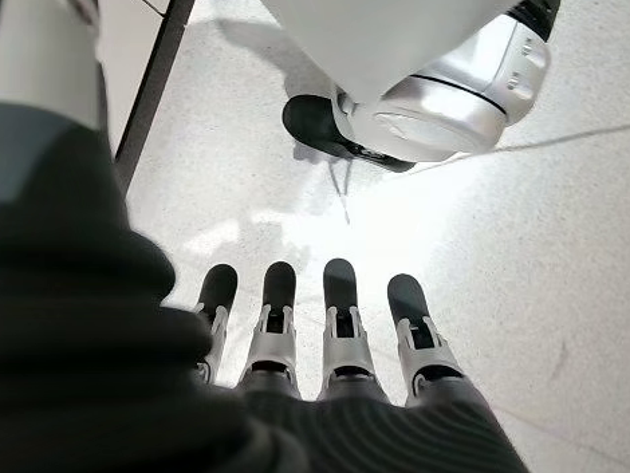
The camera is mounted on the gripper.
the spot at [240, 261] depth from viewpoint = 59.6 cm.
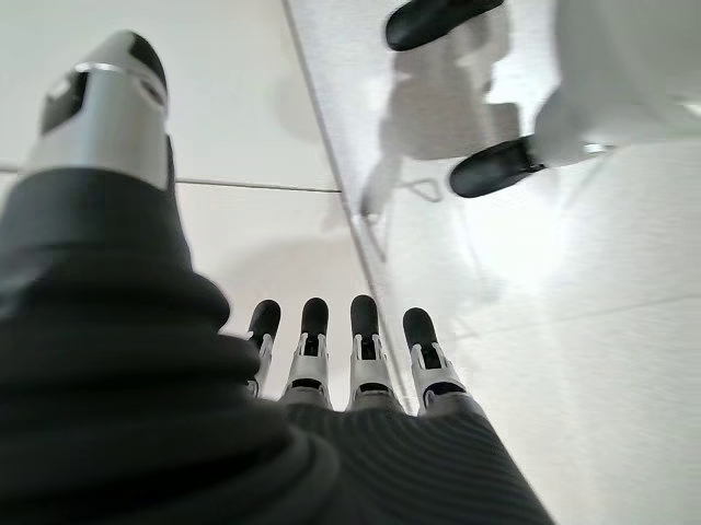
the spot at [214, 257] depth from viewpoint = 24.6 cm.
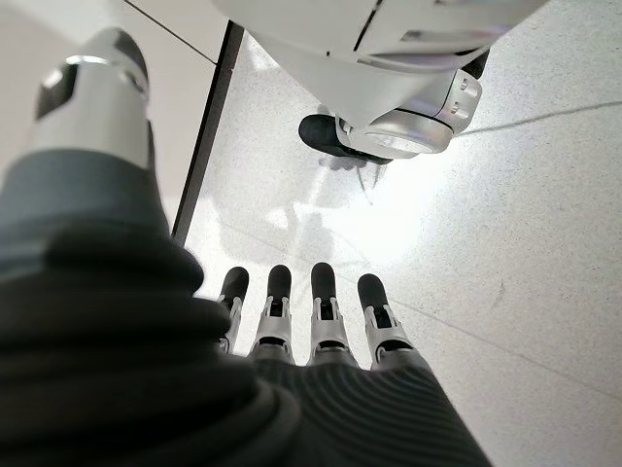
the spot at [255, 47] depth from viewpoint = 61.4 cm.
